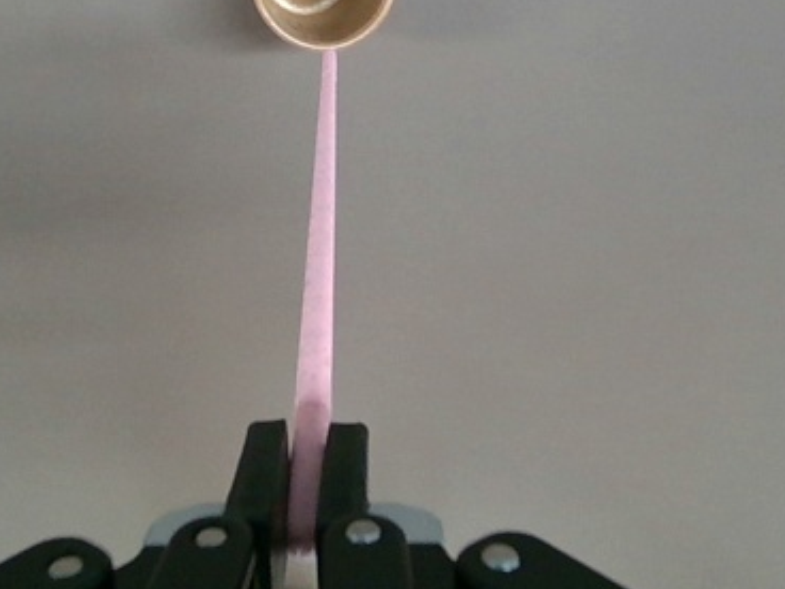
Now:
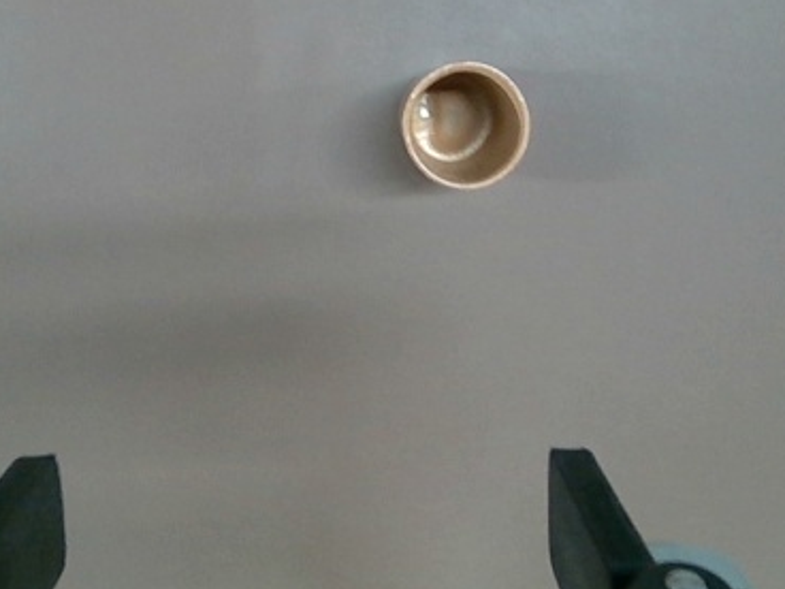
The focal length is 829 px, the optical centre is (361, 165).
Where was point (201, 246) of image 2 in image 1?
[14, 108]
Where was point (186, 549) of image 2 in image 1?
[14, 434]
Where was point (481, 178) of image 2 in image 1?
[340, 37]
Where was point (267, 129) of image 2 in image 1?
out of view
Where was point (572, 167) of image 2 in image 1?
[438, 25]
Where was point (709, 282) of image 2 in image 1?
[570, 149]
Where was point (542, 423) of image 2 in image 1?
[396, 293]
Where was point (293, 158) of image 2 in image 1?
[121, 7]
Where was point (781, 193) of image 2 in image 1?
[648, 58]
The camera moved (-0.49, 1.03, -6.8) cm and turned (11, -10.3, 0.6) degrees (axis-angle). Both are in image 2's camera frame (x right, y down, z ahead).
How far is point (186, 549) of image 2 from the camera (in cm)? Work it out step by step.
In image 1: (14, 434)
Lens distortion: small
Corrected for the turn = (14, 434) rotated by (-11, 10.3, -0.6) degrees = (161, 605)
Shift in y = 605 − 549 = 56 px
Pixels from centre = 605 − 165 = 440 px
Depth = (focal length × move down − pixels from centre × move ahead) ÷ shift = (829 × 1.03 − 440 × (-6.8)) ÷ 56 = (853.87 − (-2992)) ÷ 56 = 3845.87 ÷ 56 = 68.7 cm
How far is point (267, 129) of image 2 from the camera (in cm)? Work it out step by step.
In image 1: out of view, so can't triangulate
Estimated depth ≈ 65.9 cm
